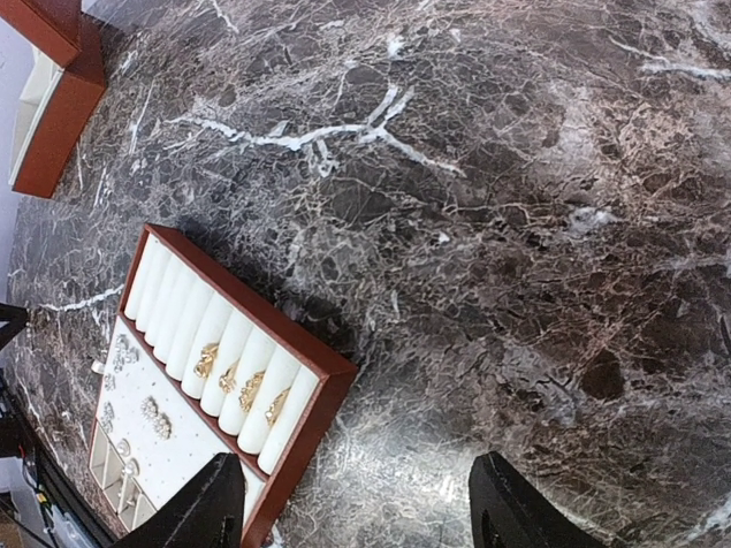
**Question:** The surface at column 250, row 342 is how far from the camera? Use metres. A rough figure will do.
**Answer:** 0.16 m.

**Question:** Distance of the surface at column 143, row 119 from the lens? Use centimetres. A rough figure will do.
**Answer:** 28 cm.

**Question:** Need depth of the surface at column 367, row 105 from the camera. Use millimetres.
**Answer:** 172 mm.

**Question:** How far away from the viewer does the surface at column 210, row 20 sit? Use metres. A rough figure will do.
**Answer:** 0.25 m.

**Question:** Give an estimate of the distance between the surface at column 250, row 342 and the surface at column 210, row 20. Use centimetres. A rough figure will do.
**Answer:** 26 cm.

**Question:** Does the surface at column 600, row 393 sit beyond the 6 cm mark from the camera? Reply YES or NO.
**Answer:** YES.

